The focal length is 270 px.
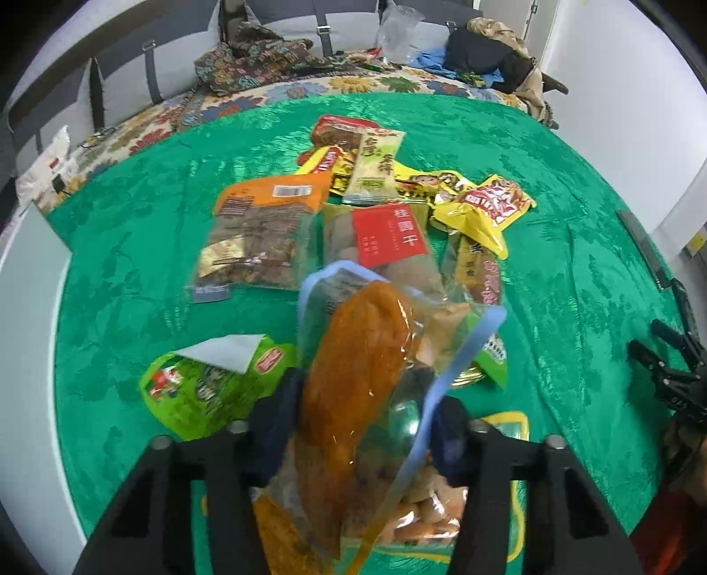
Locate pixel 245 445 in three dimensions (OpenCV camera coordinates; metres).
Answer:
(-0.033, 0.042, 0.069)

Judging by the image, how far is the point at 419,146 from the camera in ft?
0.922

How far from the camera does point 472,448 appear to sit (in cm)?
7.0

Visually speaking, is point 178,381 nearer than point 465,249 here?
Yes

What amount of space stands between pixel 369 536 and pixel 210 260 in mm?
186

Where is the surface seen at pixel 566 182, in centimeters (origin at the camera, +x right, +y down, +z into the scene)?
(32.1, -18.6, 29.3)

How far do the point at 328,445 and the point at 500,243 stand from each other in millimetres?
172

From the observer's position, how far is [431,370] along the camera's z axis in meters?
0.090

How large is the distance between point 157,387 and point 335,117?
343 millimetres

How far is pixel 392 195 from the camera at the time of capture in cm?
19.8

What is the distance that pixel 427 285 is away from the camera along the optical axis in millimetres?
120

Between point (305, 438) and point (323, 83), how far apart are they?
2.730 feet

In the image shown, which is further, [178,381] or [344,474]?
[178,381]

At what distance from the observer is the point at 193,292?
16.8 centimetres

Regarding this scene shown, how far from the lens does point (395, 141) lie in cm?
21.4

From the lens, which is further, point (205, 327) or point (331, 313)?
point (205, 327)

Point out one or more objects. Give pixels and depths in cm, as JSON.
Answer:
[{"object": "yellow crinkled foil packets", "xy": [482, 208], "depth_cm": 18.3}, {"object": "red square label", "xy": [379, 239], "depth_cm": 13.8}, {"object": "green patterned tablecloth", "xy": [132, 265], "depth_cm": 18.4}]

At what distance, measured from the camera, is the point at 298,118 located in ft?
1.014
